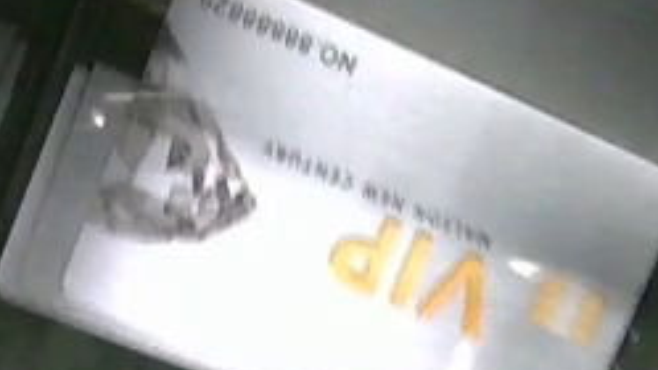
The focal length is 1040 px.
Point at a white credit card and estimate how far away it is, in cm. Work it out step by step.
Pixel: (313, 218)
Endpoints: (62, 109), (618, 348)
Size in pixels = √((618 − 62)² + (348 − 109)²) = 605 px
Actual size ≈ 9.4 cm
Depth = focal length × actual size ÷ size in pixels = 1040 × 9.4 ÷ 605 = 16.2 cm
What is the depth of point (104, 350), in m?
0.16
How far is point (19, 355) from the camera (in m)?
0.15
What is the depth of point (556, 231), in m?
0.16
